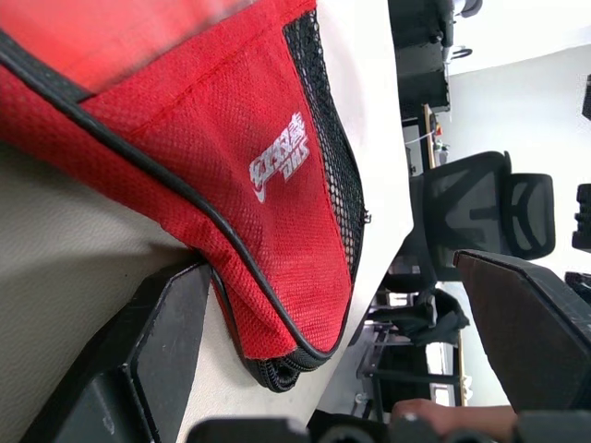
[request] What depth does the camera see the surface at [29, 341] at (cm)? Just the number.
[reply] 7.0
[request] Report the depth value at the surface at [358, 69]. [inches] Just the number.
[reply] 13.5
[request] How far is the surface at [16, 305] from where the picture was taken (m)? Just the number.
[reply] 0.068
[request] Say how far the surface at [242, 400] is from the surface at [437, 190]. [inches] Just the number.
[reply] 42.2
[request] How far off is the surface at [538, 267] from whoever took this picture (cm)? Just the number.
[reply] 7.8
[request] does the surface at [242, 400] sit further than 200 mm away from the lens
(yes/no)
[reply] No
